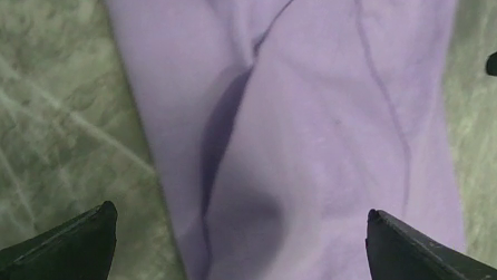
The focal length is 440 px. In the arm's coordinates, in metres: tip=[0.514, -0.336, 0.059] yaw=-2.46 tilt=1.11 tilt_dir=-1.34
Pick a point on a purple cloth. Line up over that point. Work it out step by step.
Purple cloth: at (282, 23)
Going straight down, the gripper lands at: (184, 212)
Gap right in the image ≈ 0.046 m
Gap up in the image ≈ 0.087 m
Image right, in the arm's axes = (cos(yaw), sin(yaw)) = (cos(-2.46), sin(-2.46)) = (-0.777, -0.630)
Image up, in the arm's axes = (-sin(yaw), cos(yaw)) = (0.630, -0.777)
Move = gap right * image right + gap up * image up = 0.046 * (-0.777, -0.630) + 0.087 * (0.630, -0.777) = (0.019, -0.097) m
New position = tip + move = (0.514, -0.336) + (0.019, -0.097) = (0.533, -0.433) m
Length of the move = sqrt(0.019^2 + (-0.097)^2) = 0.099 m
Lined up already (within 0.02 m)? 0.099 >= 0.02, so no
